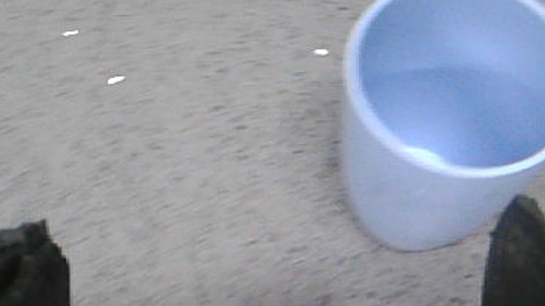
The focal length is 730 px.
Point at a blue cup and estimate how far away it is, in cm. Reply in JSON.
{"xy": [469, 84], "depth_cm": 30.2}
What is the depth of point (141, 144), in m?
0.346
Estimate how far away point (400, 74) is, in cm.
30.1
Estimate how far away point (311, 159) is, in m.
0.344
